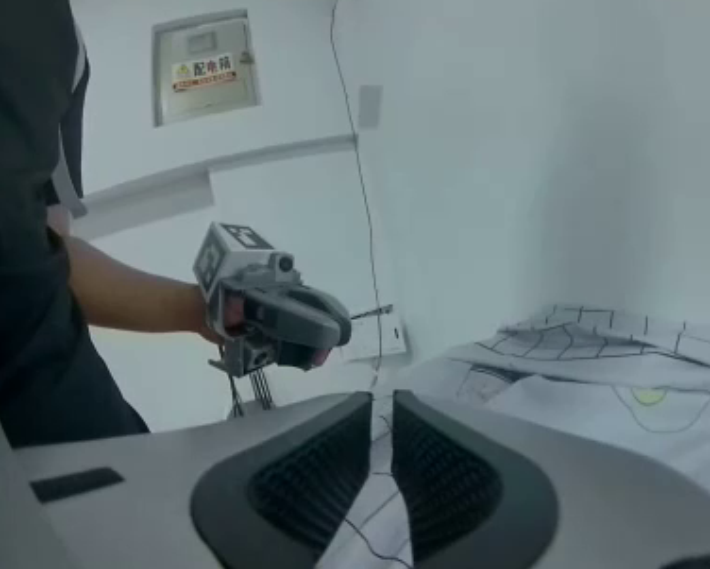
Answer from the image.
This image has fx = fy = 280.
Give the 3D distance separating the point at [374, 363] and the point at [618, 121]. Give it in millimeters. about 1244 mm
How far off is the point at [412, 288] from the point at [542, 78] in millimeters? about 884 mm
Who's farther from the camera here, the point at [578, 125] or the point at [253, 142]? the point at [253, 142]
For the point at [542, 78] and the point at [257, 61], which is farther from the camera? the point at [257, 61]
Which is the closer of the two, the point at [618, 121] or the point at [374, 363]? the point at [618, 121]
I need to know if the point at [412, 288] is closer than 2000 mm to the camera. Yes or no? yes
